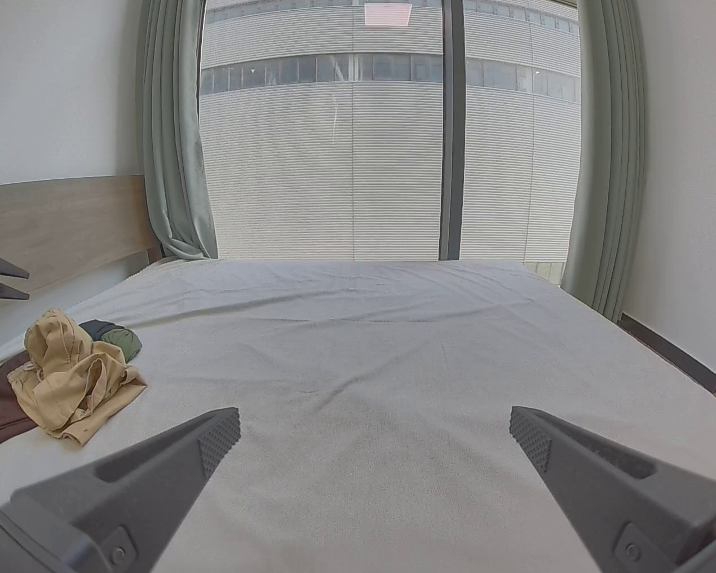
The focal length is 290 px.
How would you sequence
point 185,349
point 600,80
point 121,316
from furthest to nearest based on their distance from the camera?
point 600,80, point 121,316, point 185,349

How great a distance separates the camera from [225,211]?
1.536 m

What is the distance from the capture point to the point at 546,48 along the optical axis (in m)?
1.093

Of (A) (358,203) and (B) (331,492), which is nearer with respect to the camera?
(B) (331,492)

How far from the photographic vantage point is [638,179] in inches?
43.67

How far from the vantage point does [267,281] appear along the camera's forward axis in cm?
116.2

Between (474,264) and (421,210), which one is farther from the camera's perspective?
(421,210)

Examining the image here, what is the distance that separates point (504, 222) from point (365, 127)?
899mm

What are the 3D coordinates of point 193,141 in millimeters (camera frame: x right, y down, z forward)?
(-866, -733, 1292)

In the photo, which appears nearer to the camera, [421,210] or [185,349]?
[185,349]

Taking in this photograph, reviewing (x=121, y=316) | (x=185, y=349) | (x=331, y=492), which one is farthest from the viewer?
(x=121, y=316)

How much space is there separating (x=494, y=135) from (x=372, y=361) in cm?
131.2

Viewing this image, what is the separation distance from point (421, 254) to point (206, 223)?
1208 mm

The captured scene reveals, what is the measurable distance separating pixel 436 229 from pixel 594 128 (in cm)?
101.9

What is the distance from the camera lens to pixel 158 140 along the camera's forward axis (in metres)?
1.213

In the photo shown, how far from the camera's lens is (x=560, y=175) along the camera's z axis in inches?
51.24

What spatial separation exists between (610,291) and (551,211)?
0.600 meters

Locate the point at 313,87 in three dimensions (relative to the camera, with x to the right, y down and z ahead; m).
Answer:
(-0.247, -1.043, 1.330)

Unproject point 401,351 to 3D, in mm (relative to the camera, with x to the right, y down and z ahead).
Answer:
(100, 152, 673)

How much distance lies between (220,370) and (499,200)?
1.447 m

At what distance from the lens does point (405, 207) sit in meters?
1.530

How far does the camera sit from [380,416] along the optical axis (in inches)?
18.87

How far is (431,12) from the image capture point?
3.805 feet
